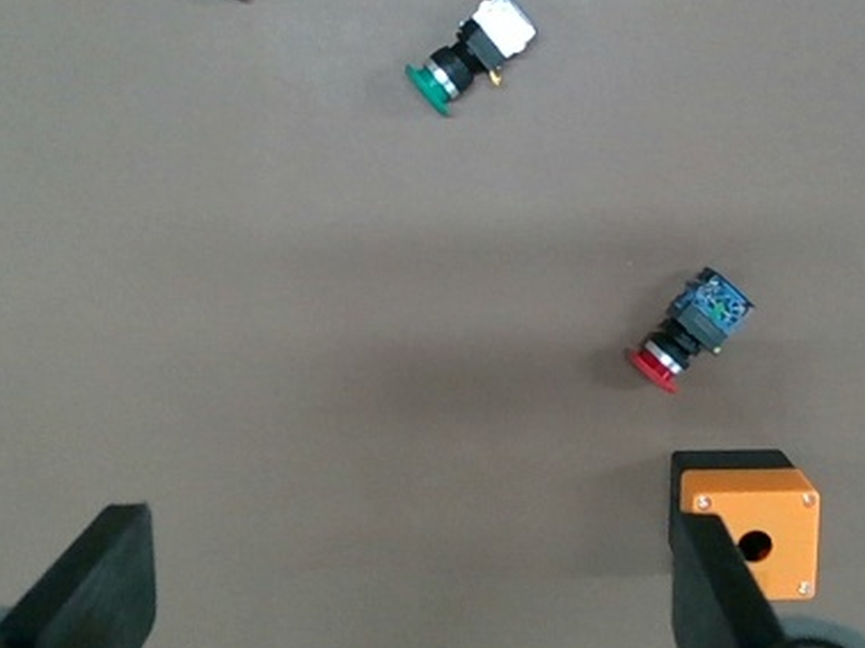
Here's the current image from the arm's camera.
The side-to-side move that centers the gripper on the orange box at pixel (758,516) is 18.3 cm to the right.
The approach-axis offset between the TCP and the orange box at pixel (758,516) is 35.1 cm.
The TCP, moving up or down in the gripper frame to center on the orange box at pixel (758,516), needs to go 16.9 cm down.
